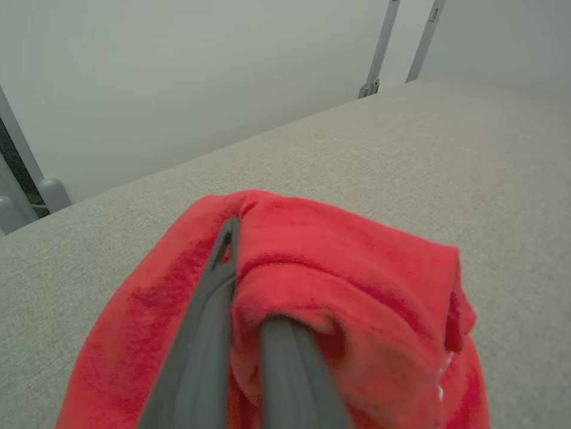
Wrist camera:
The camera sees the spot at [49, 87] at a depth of 38.7cm.
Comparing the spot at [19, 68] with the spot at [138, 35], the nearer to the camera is the spot at [19, 68].
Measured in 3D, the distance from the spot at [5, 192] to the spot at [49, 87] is 19.0cm.
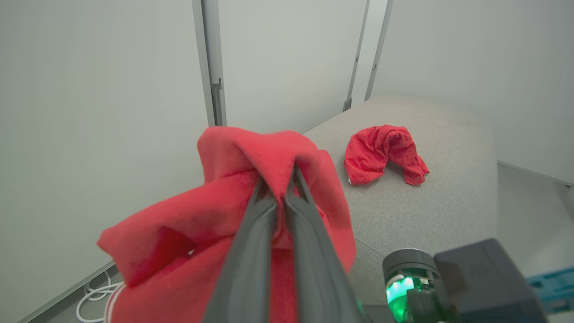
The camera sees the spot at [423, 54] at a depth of 114.9cm.
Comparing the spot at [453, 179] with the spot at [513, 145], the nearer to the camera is the spot at [453, 179].
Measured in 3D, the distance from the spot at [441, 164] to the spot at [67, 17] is 85.7cm.
